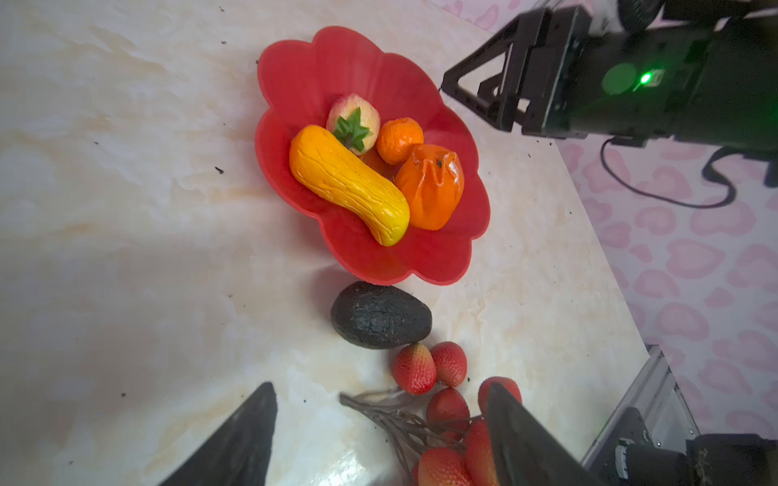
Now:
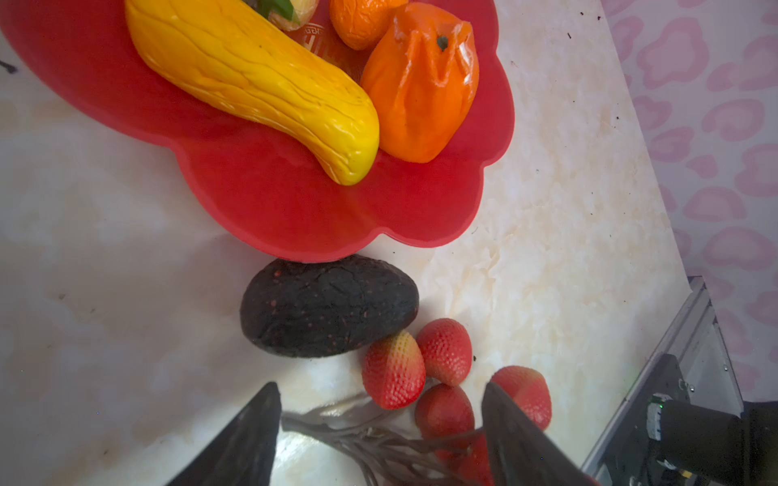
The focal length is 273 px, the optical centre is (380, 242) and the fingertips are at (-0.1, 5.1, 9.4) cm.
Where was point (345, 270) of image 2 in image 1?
[392, 292]
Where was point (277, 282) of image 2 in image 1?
[358, 294]
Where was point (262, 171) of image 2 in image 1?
[342, 232]
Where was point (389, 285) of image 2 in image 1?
[416, 306]
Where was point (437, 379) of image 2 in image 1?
[443, 382]
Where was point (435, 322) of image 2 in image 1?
[441, 343]
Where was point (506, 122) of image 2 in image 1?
[485, 211]
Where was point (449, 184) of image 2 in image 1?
[449, 249]
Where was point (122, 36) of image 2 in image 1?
[287, 162]
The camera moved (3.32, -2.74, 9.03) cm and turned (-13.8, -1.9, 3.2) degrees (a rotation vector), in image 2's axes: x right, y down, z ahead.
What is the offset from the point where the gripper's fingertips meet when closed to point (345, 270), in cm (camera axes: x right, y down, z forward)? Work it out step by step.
Match in image 1: (392, 292)
Lens distortion: small
Without the rotation = (392, 292) rotated by (13.8, 1.9, -3.2) degrees = (402, 225)
Shift in x = 402 - 345 = 57 px
Pixels from centre = 402 - 380 = 22 px
Depth = (focal length · move right - pixels from centre · move ahead) / shift = (273 · 3.32 - 22 · 9.03) / 57 = (906.36 - 198.66) / 57 = 707.7 / 57 = 12.4 cm
Right of the camera = (x - centre x) · depth / focal length = (345 - 380) · 12.4 / 273 = -1.6 cm
Down from the camera = (y - centre y) · depth / focal length = (270 - 242) · 12.4 / 273 = 1.3 cm
From the fingertips = (right, down, depth) - fingertips = (-1.6, 1.3, 12.4) - (-0.1, 5.1, 9.4) = (-1.5, -3.8, 3.0) cm
Between the fingers? no
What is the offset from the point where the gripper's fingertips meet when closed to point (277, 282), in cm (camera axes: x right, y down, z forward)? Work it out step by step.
Match in image 1: (358, 294)
Lens distortion: small
Without the rotation = (358, 294) rotated by (13.8, 1.9, -3.2) degrees = (368, 228)
Shift in x = 368 - 277 = 91 px
Pixels from centre = 368 - 380 = -12 px
Depth = (focal length · move right - pixels from centre · move ahead) / shift = (273 · 3.32 - (-12) · 9.03) / 91 = (906.36 - (-108.36)) / 91 = 1014.72 / 91 = 11.2 cm
Right of the camera = (x - centre x) · depth / focal length = (277 - 380) · 11.2 / 273 = -4.2 cm
Down from the camera = (y - centre y) · depth / focal length = (282 - 242) · 11.2 / 273 = 1.6 cm
From the fingertips = (right, down, depth) - fingertips = (-4.2, 1.6, 11.2) - (-0.1, 5.1, 9.4) = (-4.1, -3.5, 1.8) cm
Between the fingers? no
